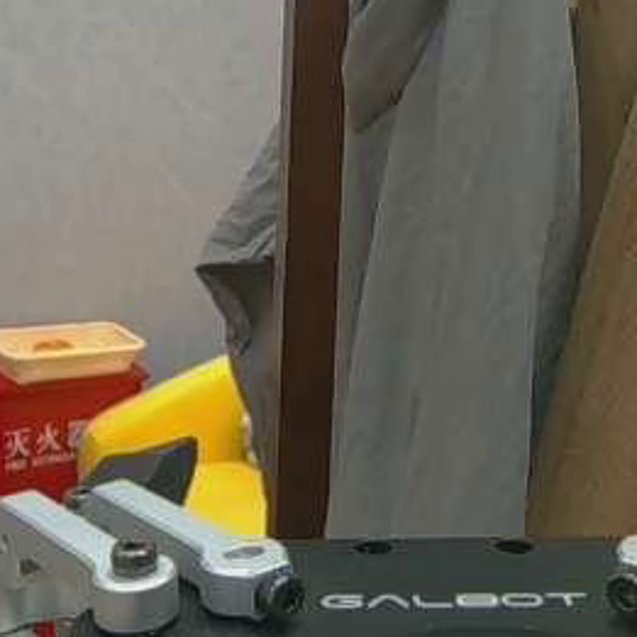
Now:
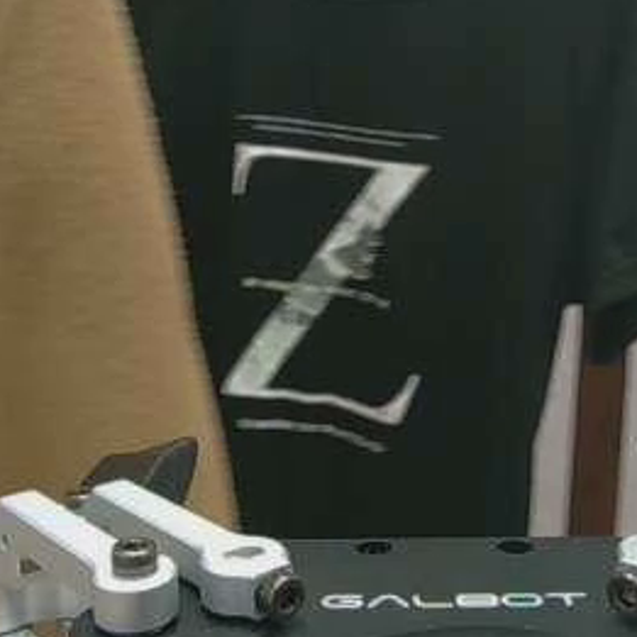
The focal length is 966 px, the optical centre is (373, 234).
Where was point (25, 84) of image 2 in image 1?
out of view
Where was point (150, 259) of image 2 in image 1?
out of view
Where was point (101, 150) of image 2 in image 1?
out of view
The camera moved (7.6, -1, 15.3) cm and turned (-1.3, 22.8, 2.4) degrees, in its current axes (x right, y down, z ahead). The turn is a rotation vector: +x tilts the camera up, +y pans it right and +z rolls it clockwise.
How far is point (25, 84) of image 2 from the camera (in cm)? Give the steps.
Match in image 1: out of view, so can't triangulate
Depth ≈ 31.1 cm
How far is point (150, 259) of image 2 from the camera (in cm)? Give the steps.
Match in image 1: out of view, so can't triangulate
Depth ≈ 32.7 cm
